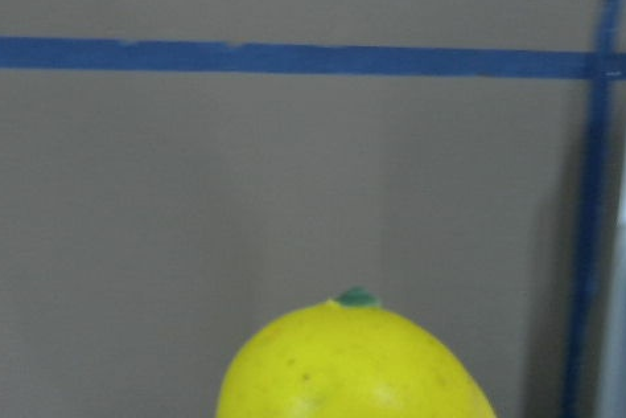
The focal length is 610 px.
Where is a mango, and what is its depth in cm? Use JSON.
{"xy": [359, 401], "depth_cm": 11.7}
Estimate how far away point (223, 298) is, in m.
0.23
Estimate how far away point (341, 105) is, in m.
0.23
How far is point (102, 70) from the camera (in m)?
0.21
